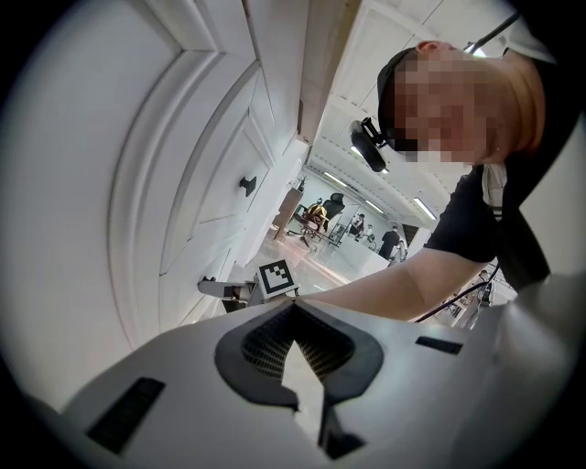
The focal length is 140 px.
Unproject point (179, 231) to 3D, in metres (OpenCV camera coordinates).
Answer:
(-0.113, -0.003, 0.113)

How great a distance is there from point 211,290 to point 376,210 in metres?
6.420

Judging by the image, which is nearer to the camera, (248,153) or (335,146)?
(248,153)

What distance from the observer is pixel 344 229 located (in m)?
4.708

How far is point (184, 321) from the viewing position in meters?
0.207

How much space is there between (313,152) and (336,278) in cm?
513.8

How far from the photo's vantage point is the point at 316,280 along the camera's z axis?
1.456 metres

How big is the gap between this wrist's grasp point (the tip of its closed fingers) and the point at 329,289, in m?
1.467

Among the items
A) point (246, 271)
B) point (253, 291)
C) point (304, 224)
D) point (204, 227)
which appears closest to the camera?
point (204, 227)

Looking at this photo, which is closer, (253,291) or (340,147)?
(253,291)

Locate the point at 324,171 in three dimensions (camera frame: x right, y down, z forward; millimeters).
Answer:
(1264, -2628, 5414)

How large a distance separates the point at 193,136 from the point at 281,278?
0.719 feet

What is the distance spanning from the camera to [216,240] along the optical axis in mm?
226

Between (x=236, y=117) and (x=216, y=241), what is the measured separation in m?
0.196

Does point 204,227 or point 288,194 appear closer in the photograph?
point 204,227

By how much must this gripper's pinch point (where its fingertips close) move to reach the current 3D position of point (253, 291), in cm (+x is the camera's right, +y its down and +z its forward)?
(-7.8, 4.5, 11.2)

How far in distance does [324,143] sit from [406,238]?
567.0 centimetres

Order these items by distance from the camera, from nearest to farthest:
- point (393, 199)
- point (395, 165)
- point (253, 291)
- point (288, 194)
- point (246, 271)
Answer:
1. point (253, 291)
2. point (246, 271)
3. point (288, 194)
4. point (395, 165)
5. point (393, 199)

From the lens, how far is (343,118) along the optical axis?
100.11 inches

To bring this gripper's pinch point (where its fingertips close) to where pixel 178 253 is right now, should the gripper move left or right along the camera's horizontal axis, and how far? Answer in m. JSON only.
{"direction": "left", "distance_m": 0.136}

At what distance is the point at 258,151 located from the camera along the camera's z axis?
200 millimetres

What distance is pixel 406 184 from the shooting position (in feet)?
11.577

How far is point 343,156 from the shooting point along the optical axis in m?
4.209

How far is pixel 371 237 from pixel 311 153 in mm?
4140

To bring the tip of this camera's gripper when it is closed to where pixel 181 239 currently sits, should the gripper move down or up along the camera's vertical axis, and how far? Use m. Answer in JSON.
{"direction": "up", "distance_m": 0.048}

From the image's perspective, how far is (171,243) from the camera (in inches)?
4.28

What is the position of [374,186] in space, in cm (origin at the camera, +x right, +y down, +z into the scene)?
(327.0, -198.1, 505.7)
